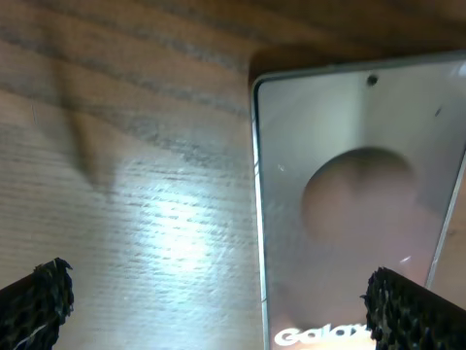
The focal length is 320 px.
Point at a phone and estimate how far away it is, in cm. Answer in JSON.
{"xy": [363, 125], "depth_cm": 10.7}
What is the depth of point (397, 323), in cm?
7.8
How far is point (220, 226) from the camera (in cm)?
13.3
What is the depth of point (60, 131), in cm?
10.9
